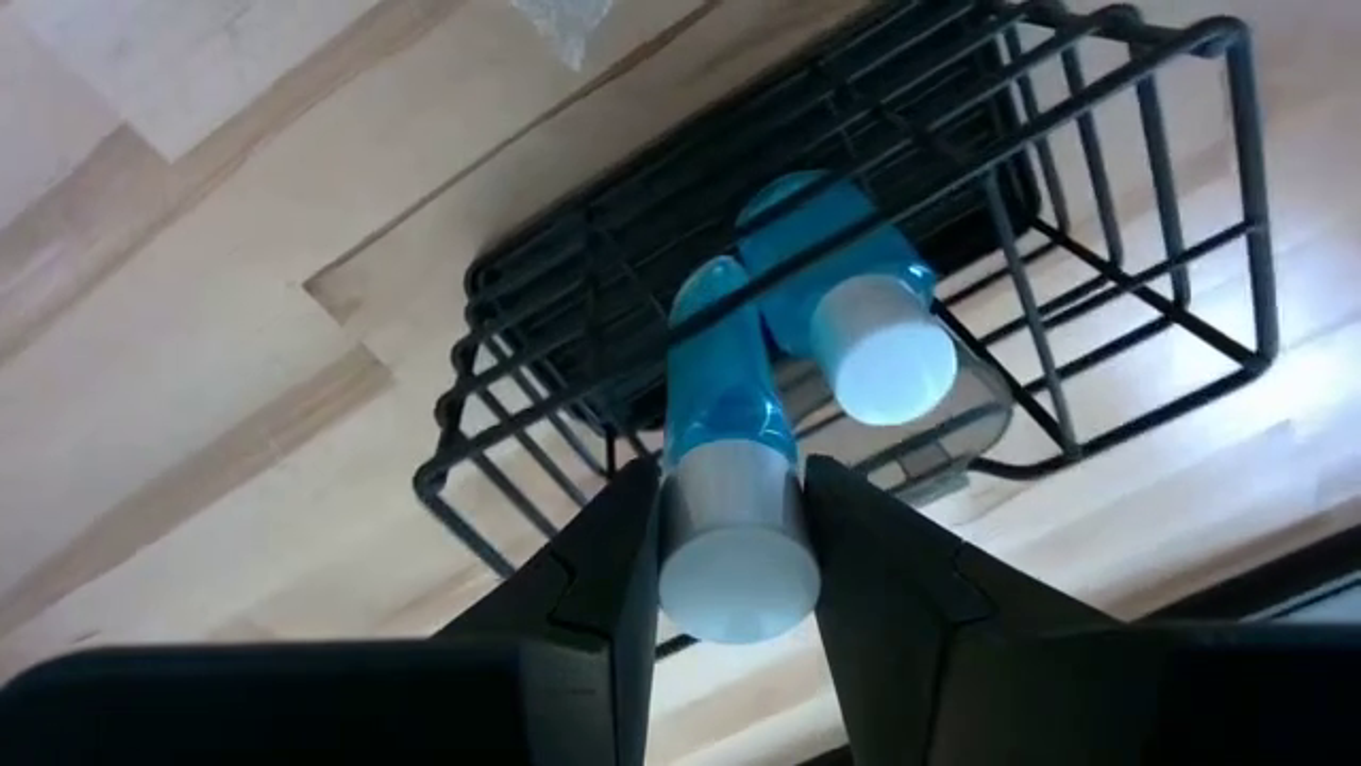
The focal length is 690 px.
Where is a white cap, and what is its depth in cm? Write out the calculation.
Position in the image: (881, 343)
Endpoints: (829, 291), (928, 411)
Size in the image = √((928 - 829)² + (411 - 291)²) = 156 px
True size ≈ 2.4 cm
Depth = focal length · true size / size in the image = 690 · 2.4 / 156 = 10.6 cm
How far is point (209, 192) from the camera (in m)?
0.190
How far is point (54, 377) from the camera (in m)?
0.221
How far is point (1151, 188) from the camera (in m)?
0.216
